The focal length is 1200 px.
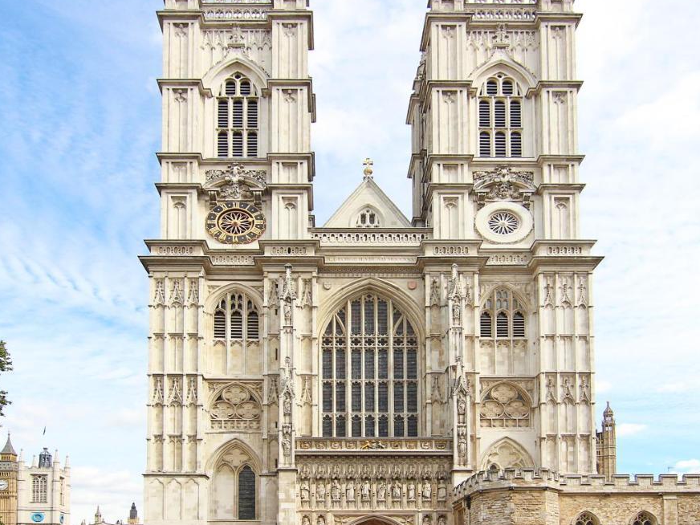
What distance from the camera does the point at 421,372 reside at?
55.9 m

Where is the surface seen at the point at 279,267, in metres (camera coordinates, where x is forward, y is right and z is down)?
(55.98, -3.26, 0.24)

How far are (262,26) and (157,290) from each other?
14.5 metres

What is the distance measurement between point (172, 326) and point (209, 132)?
33.6 ft

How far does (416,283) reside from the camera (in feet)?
186

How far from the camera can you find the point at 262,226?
57914 millimetres

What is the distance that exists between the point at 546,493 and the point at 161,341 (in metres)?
20.2

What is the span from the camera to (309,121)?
5941cm

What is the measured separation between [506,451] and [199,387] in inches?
564

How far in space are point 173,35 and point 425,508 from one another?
25.9 m

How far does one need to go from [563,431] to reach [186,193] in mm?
20759

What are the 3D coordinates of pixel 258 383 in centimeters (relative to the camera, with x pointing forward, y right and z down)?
(5569, -421, 558)

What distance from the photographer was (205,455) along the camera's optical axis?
5455 centimetres

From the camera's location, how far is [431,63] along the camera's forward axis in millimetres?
59210

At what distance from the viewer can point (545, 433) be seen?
53.9 metres

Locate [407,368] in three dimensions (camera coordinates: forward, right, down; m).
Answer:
(56.27, 2.69, 4.98)

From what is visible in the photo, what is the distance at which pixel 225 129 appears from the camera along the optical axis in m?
59.5

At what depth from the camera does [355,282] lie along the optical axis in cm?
5670
